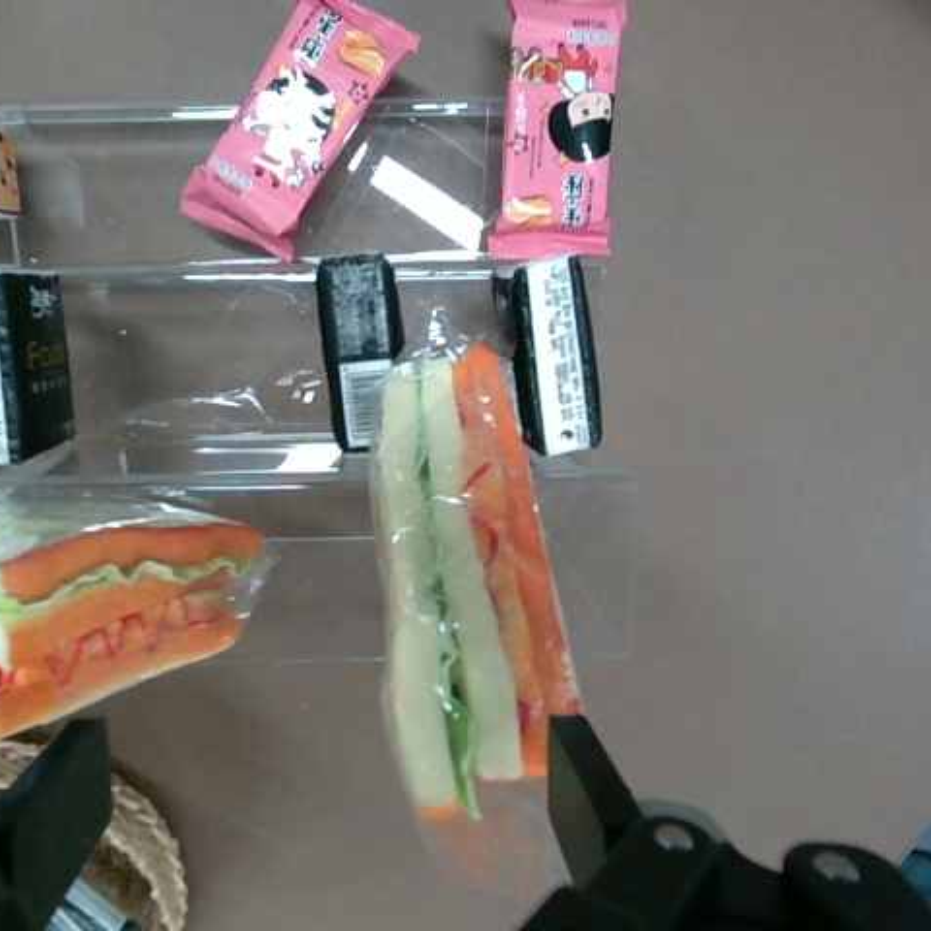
(1) For a two-finger grasp, how wide is the sandwich at x=480, y=677? Report lengths in inches. Roughly is fine.
Solution: About 2 inches, judging by the image.
